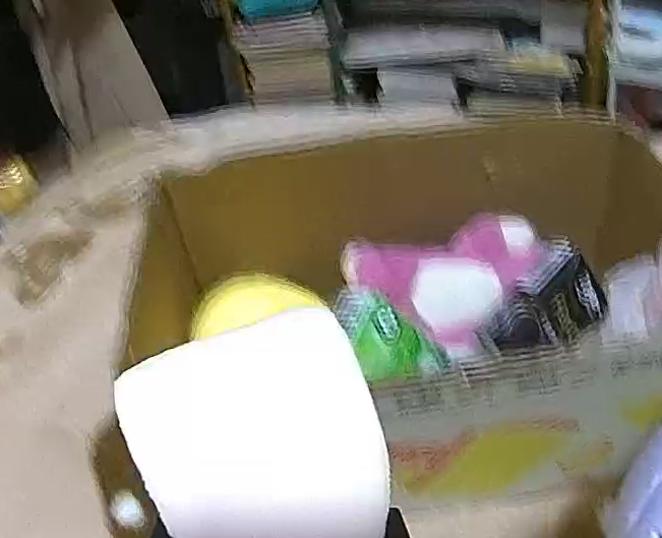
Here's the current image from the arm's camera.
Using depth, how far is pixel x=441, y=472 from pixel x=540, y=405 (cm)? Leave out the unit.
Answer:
5.3
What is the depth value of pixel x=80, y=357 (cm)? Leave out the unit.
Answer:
36.5
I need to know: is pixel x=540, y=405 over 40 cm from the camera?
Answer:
nope
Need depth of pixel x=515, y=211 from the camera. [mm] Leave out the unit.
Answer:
337
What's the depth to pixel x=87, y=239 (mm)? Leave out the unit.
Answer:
499
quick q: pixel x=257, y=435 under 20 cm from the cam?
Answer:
yep
